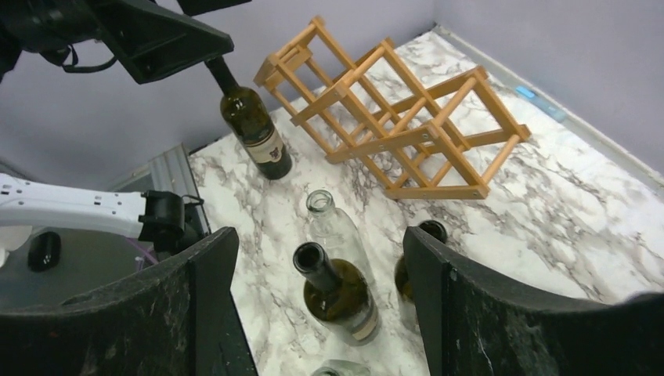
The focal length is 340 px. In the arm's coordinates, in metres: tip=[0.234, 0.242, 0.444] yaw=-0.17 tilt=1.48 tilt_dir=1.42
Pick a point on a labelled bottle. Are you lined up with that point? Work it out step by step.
Labelled bottle: at (409, 321)
Where the gripper would land if lowered vertically: (384, 365)
Error right in the image ~ 0.043 m
Error up in the image ~ 0.056 m
Image right, in the arm's axes = (cos(yaw), sin(yaw)) = (cos(-0.17), sin(-0.17)) = (0.986, -0.169)
Image up, in the arm's axes = (-sin(yaw), cos(yaw)) = (0.169, 0.986)
Move = error right * image right + error up * image up = 0.043 * (0.986, -0.169) + 0.056 * (0.169, 0.986) = (0.052, 0.048) m
Goal = tip + move = (0.234, 0.242) + (0.052, 0.048) = (0.286, 0.290) m
Distance to move = sqrt(0.052**2 + 0.048**2) = 0.071 m
Lined up (within 0.02 m)? 0.071 >= 0.02, so no
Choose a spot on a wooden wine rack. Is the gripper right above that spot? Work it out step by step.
Wooden wine rack: at (436, 137)
Where the gripper would land if lowered vertically: (384, 365)
Error right in the image ~ 0.097 m
Error up in the image ~ 0.221 m
Image right, in the arm's axes = (cos(yaw), sin(yaw)) = (cos(-0.17), sin(-0.17)) = (0.986, -0.169)
Image up, in the arm's axes = (-sin(yaw), cos(yaw)) = (0.169, 0.986)
Move = error right * image right + error up * image up = 0.097 * (0.986, -0.169) + 0.221 * (0.169, 0.986) = (0.133, 0.202) m
Goal = tip + move = (0.234, 0.242) + (0.133, 0.202) = (0.367, 0.444) m
Distance to move = sqrt(0.133**2 + 0.202**2) = 0.242 m
Lined up (within 0.02 m)? 0.242 >= 0.02, so no
